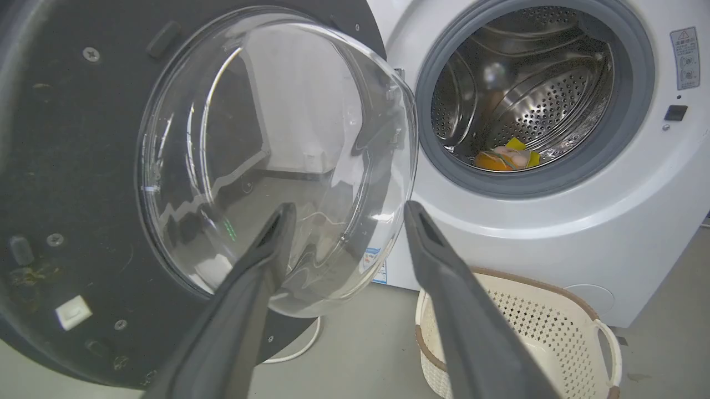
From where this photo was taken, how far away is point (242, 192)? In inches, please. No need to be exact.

roughly 8 in

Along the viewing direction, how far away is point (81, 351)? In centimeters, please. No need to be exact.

roughly 17 cm

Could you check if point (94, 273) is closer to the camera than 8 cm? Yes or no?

no

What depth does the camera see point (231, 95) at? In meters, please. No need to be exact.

roughly 0.20 m

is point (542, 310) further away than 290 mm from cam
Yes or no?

yes

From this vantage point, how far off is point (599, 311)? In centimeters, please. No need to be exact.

roughly 55 cm

